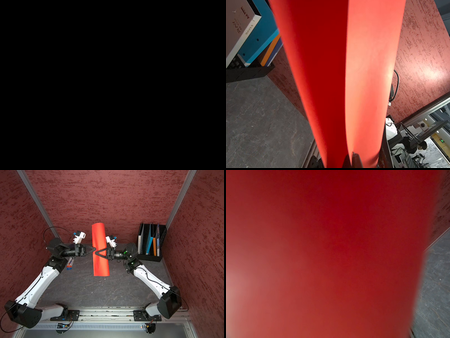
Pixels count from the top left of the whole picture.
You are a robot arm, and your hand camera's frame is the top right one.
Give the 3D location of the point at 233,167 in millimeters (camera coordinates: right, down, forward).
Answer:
(-314, 240, 414)

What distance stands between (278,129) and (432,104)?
0.874 metres

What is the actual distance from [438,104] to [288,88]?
3.066 ft

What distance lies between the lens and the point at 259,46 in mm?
524

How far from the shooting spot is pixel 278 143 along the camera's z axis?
0.575 metres

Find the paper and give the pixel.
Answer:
(329, 65)

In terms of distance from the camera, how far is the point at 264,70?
67.4 centimetres

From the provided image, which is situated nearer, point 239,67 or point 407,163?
point 239,67

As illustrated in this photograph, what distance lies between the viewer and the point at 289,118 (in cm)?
71.1

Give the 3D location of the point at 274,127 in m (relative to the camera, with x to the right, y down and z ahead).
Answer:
(-0.284, 0.188, 0.607)

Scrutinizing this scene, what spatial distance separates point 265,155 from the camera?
0.504 metres

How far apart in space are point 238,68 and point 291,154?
15.62 inches

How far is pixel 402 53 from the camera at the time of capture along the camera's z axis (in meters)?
0.684

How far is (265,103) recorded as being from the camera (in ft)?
2.110

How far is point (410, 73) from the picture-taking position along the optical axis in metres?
0.706

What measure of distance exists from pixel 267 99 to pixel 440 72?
0.961m

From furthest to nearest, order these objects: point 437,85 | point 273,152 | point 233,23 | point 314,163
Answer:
point 437,85 > point 314,163 > point 273,152 > point 233,23
